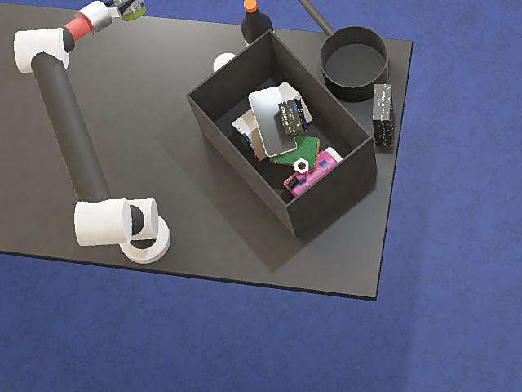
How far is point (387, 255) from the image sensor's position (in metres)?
4.278

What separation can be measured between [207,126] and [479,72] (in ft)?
4.664

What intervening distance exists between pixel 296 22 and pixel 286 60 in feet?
4.114

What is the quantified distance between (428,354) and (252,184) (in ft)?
3.553

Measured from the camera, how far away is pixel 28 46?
10.329ft

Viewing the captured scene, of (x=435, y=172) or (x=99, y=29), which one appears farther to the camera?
(x=435, y=172)

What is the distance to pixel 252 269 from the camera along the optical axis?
3337 mm

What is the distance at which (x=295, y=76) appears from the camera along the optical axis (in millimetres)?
3405

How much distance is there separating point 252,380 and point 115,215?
1420 millimetres

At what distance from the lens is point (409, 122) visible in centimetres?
442.3

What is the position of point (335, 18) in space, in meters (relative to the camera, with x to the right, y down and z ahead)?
(0.249, -0.591, 4.586)

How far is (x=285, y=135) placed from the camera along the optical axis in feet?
10.780

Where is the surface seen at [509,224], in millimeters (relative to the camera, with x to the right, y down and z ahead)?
(769, 90, 4262)

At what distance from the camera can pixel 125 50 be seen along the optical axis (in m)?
3.590

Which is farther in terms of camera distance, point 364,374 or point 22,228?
point 364,374

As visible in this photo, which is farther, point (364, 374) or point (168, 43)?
point (364, 374)

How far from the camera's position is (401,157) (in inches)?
172.64
